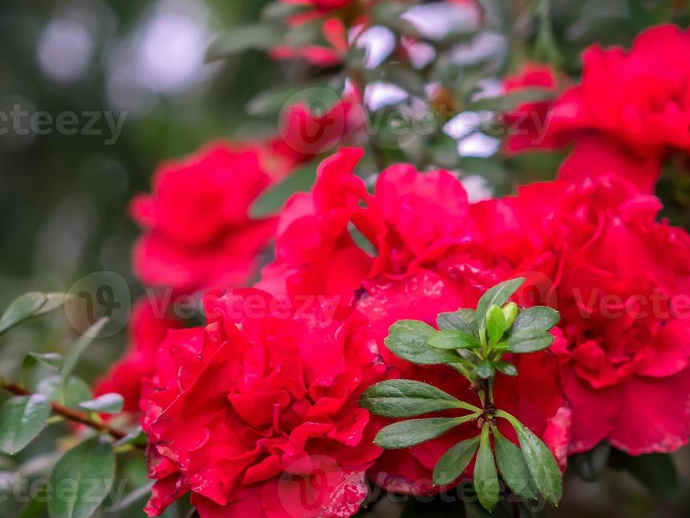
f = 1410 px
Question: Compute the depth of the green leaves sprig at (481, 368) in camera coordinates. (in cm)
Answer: About 32.9 cm from the camera.

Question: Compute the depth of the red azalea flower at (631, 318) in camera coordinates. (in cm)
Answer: About 36.3 cm from the camera.

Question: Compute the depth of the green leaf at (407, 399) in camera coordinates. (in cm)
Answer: About 33.3 cm from the camera.

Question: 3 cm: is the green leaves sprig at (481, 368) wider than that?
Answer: Yes.

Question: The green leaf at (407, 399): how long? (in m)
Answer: I make the green leaf at (407, 399) about 0.028 m.

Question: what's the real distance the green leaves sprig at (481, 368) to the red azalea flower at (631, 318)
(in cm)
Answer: Somewhere around 5.8 cm.

